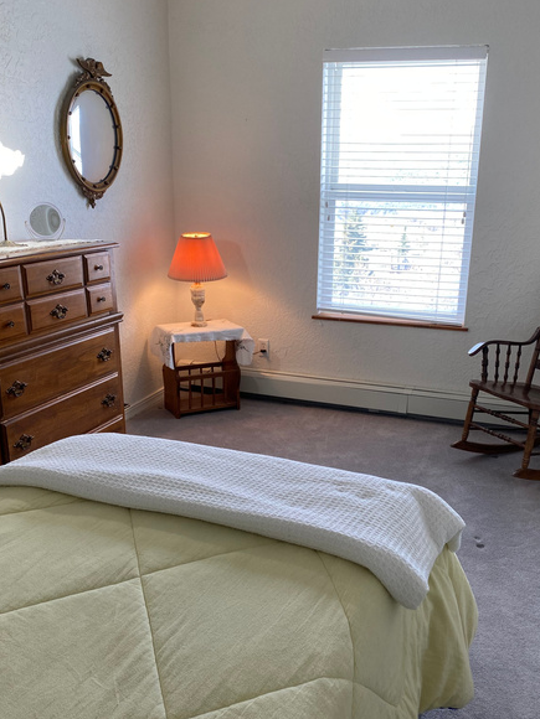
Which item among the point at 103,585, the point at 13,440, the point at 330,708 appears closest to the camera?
the point at 330,708

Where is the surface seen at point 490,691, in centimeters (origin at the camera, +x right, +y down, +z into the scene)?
(61, 92, 173)

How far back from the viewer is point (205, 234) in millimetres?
3812

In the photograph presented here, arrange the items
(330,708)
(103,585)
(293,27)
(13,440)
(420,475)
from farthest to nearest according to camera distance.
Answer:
1. (293,27)
2. (420,475)
3. (13,440)
4. (103,585)
5. (330,708)

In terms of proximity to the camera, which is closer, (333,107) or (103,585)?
(103,585)

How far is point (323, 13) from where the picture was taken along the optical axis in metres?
3.59

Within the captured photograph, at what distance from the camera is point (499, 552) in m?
2.41

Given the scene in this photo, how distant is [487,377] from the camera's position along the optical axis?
11.3 feet

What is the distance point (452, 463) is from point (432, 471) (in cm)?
17

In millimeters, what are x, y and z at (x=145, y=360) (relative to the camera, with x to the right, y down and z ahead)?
(-757, 6, 3989)

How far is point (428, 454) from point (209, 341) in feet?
5.13

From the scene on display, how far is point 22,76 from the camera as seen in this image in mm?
2832

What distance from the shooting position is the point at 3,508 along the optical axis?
145cm

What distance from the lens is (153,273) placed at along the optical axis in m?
3.99

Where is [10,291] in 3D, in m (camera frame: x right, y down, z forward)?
(-0.92, -0.24, 2.34)

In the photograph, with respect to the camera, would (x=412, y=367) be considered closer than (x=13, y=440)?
No

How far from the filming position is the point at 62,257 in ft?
8.53

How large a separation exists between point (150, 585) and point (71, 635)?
0.53 ft

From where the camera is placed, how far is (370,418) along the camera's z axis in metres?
3.86

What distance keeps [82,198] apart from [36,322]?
3.47 feet

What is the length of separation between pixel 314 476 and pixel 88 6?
276cm

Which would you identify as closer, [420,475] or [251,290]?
[420,475]

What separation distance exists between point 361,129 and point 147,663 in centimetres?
330
